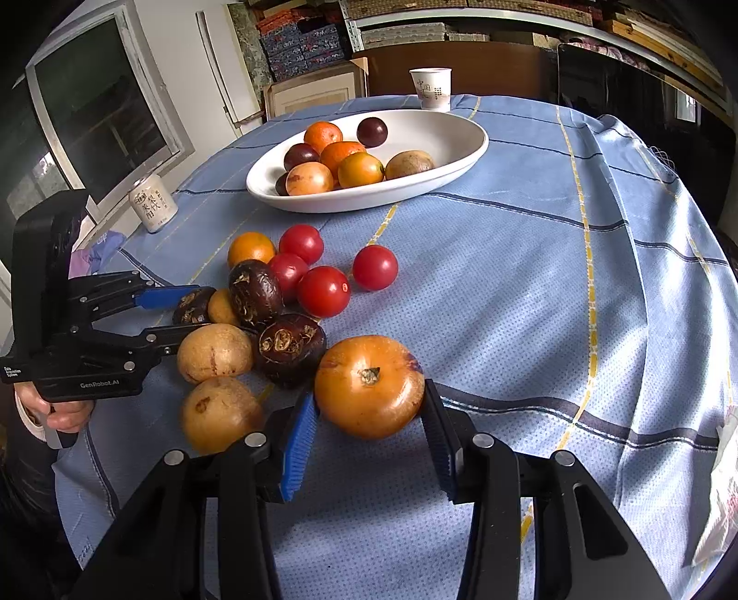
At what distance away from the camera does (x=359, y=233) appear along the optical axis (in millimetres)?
211

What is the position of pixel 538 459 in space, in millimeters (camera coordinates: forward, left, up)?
(67, -51, -44)

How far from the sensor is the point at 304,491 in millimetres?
108

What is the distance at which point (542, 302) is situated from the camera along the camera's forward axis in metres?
0.14

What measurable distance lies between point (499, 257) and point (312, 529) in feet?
0.61

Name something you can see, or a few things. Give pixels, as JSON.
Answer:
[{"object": "white oval dish", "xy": [461, 153]}]

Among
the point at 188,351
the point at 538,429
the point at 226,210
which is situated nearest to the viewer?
the point at 538,429

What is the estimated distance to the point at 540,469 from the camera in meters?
0.06

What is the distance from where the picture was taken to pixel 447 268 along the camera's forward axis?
173 mm

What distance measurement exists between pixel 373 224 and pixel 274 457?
185mm

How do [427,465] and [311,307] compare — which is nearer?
[427,465]

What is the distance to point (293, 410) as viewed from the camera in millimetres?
93

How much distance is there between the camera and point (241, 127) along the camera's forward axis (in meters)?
1.23

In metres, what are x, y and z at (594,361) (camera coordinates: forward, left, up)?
(0.108, -0.111, -0.023)

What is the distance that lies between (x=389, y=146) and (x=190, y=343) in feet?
0.98

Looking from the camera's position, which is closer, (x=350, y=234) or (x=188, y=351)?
(x=188, y=351)

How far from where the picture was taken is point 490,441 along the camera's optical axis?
2.85 inches

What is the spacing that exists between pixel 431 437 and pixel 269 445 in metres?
0.05
